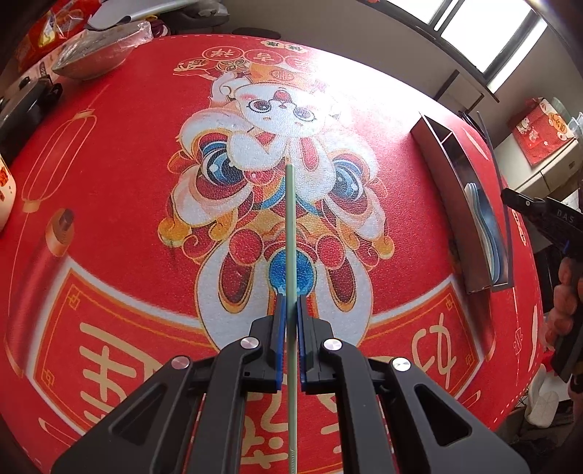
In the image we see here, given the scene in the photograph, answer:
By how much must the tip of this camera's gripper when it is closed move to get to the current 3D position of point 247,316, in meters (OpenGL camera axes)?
(-0.027, -0.013, -0.009)

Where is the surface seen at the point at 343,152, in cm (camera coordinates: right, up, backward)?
(5.8, 9.8, -22.5)

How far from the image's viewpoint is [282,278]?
0.16 metres

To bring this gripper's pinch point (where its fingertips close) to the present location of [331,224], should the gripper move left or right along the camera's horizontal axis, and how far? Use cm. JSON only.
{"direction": "right", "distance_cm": 3.5}

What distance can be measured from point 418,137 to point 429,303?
0.842 feet

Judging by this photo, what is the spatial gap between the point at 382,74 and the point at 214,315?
0.60 metres

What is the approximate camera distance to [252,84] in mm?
242

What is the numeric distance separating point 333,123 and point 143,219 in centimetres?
23.1

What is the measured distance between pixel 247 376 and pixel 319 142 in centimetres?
22.3

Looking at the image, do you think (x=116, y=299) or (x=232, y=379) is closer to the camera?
(x=232, y=379)

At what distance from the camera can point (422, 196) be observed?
23.7cm

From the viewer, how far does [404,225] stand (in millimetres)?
207

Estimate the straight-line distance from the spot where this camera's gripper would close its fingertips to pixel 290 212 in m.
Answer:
0.06

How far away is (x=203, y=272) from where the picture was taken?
0.14 m

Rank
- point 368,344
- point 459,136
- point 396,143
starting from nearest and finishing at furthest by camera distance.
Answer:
point 368,344 < point 396,143 < point 459,136

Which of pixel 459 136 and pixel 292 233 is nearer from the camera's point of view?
pixel 292 233

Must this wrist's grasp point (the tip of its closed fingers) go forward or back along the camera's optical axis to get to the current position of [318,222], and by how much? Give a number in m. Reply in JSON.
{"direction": "forward", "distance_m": 0.050}

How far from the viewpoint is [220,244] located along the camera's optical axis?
0.503 feet

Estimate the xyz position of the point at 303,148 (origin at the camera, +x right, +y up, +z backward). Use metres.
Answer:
(0.014, 0.095, -0.211)

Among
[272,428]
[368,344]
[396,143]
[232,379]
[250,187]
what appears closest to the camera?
[232,379]

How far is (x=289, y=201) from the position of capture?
6.00 inches

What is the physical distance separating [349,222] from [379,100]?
0.29m

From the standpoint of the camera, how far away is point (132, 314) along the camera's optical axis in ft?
0.39

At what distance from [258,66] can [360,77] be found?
217 mm

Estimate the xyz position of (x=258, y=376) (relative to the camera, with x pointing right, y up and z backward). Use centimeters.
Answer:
(-1.1, -4.6, -6.7)

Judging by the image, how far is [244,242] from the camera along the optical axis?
0.16 metres

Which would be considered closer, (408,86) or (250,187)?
(250,187)
